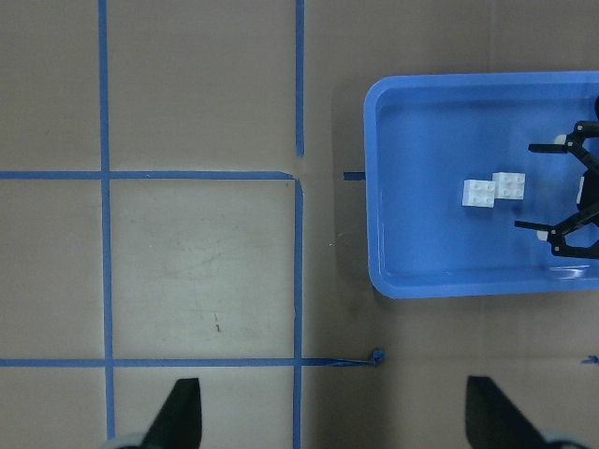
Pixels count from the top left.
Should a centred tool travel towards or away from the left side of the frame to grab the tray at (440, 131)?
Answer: Away from
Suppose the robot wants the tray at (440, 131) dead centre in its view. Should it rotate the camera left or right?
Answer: Right
